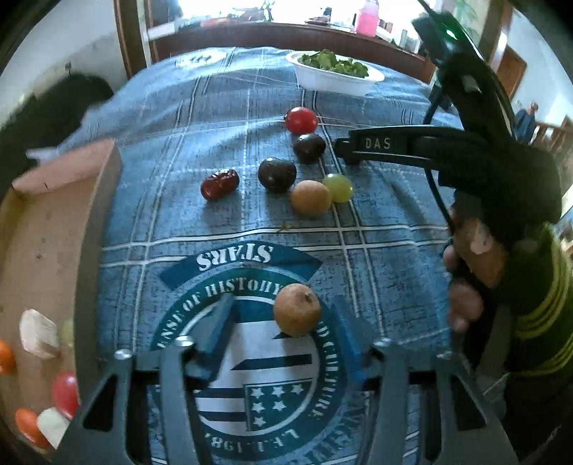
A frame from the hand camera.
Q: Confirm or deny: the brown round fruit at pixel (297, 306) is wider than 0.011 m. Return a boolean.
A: True
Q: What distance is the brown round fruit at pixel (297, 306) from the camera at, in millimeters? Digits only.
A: 105
